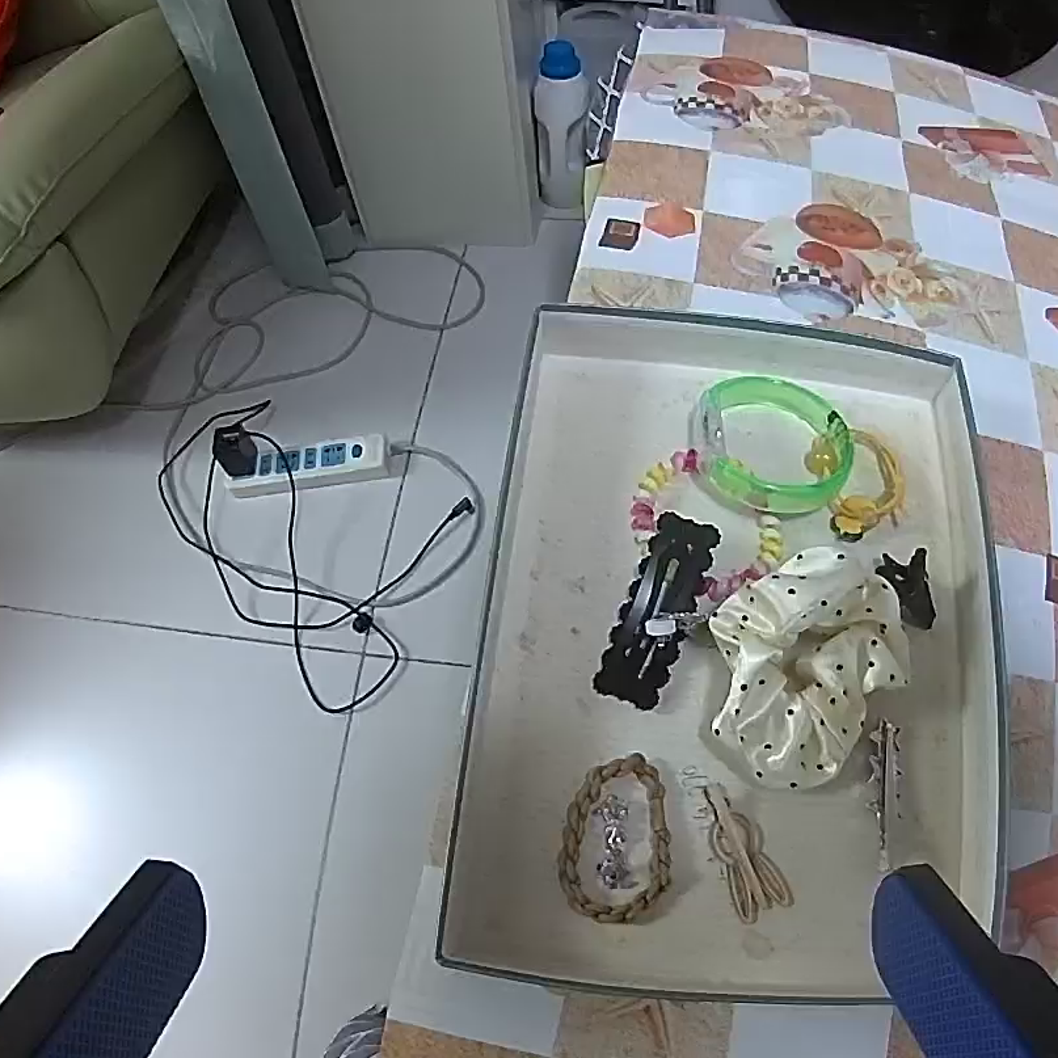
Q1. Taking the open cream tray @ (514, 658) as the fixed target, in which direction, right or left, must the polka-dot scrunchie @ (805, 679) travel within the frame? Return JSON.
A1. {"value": "left"}

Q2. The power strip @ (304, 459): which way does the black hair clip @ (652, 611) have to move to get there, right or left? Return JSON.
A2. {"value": "left"}

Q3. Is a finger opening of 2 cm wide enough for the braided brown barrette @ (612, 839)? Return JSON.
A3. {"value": false}

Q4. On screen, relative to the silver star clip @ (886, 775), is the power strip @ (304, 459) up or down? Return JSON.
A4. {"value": "up"}

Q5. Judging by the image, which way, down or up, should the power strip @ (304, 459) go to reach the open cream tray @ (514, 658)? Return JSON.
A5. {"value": "down"}

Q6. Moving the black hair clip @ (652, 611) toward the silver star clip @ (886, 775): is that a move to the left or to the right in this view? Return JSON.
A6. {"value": "right"}

